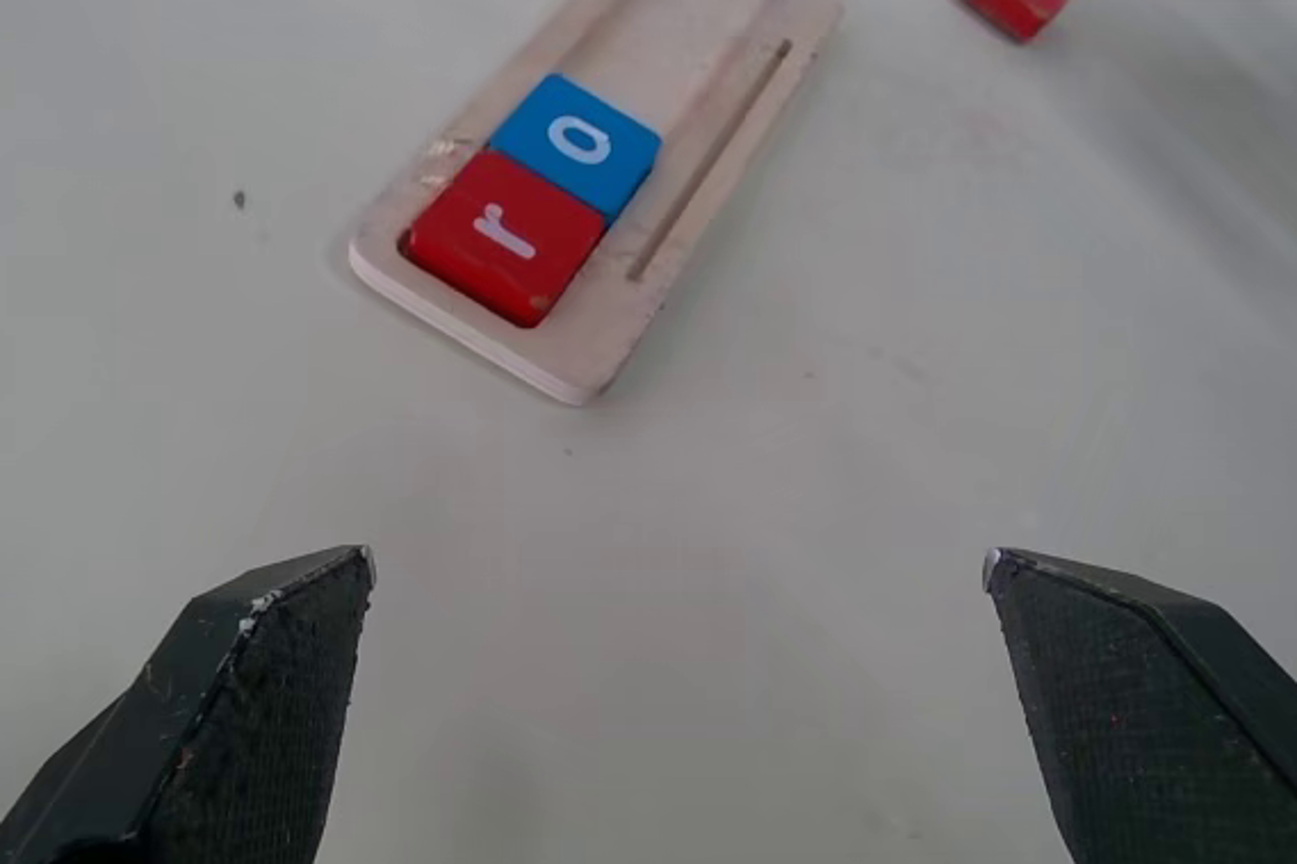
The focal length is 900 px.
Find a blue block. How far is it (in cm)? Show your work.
Location: (582, 144)
Opposite edges: (520, 106), (639, 181)
Size in the image = sqrt((639 - 520)^2 + (181 - 106)^2) = 141 px
Real size: about 3.1 cm
Depth = focal length * real size / size in the image = 900 * 3.1 / 141 = 19.8 cm
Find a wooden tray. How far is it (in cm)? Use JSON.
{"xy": [698, 49], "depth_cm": 22.9}
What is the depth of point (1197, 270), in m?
0.251
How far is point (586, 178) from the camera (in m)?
0.194
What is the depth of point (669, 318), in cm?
18.9
